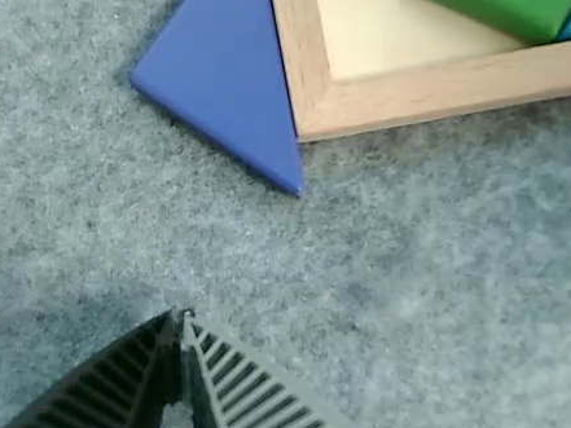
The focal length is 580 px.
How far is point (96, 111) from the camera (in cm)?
13.9
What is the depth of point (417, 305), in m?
0.13
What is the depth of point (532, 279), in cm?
12.6
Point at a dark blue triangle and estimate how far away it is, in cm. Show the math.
Location: (227, 64)
Endpoints: (134, 86), (281, 59)
Size in pixels = √((281 − 134)² + (86 − 59)²) = 149 px
Actual size ≈ 3.3 cm
Distance from the camera = focal length × actual size ÷ size in pixels = 580 × 3.3 ÷ 149 = 12.8 cm
